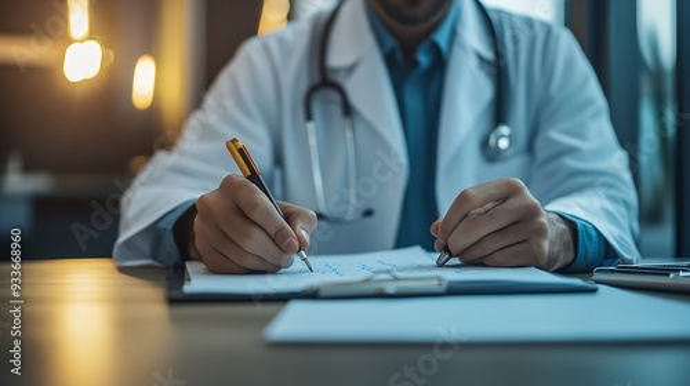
how far away is the pen seen at (257, 179) from the camera in this shot
Answer in cm. Digits only.
Answer: 115.0
how far away is the clipboard clip seen at (384, 287) from the camera in this shot
Answer in cm. Digits only.
Answer: 96.1
how far away is the spot at (134, 246) from the camera in this shot
Answer in cm. Digits only.
Answer: 138.6
how far away is the handwritten note on paper seen at (347, 272) from the camera in this shot
Answer in cm. Digits only.
Answer: 110.3
how far away is the clipboard seen at (382, 287) from the camera in this shot
Answer in cm. Digits only.
Answer: 96.1
how far away is the spot at (246, 232) from the camera in this shot
Answer in cm. Digits only.
Answer: 112.4
How far is it from the pen seen at (257, 179) over to the clipboard seen at (382, 287)? Answer in cm. Digits only.
Answer: 23.0
